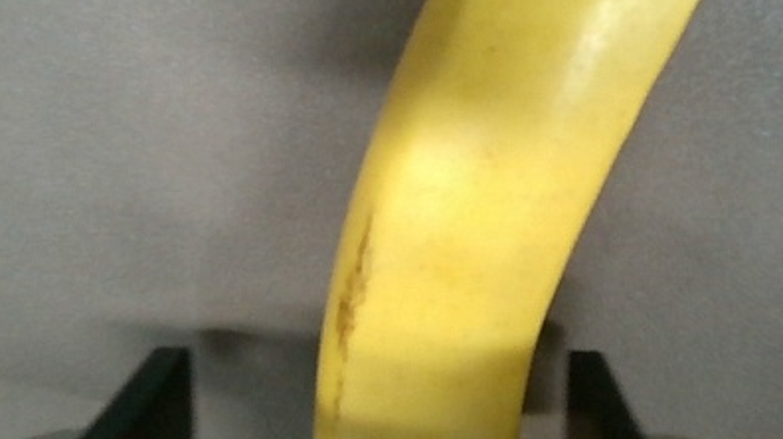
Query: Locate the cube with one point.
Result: This image doesn't seem to have a cube in it.
